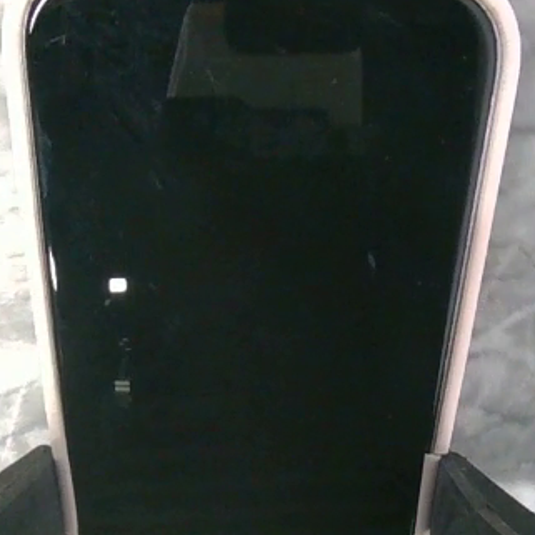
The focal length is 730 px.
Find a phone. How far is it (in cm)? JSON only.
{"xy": [262, 120], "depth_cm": 11.1}
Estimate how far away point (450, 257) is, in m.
0.122
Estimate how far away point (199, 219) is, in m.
0.118
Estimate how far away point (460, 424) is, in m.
0.148
